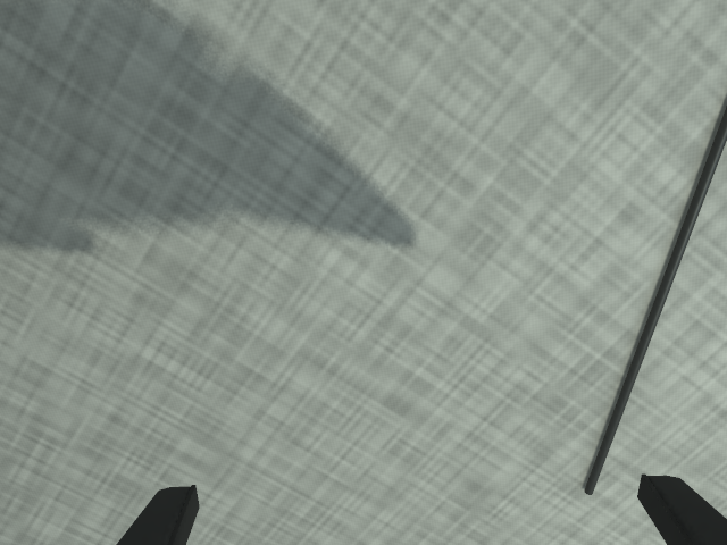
the spot at (x=652, y=13) or the spot at (x=156, y=486) nearer to camera The spot at (x=652, y=13).
what depth is the spot at (x=47, y=475) at
Report lengths in cm. No need to be exact. Say it as you would aloud. Twenty-six centimetres.
Camera-to-spot at (x=337, y=262) range? Report lengths in cm. No need to be exact. Say it as you would aloud. Twenty-two centimetres.
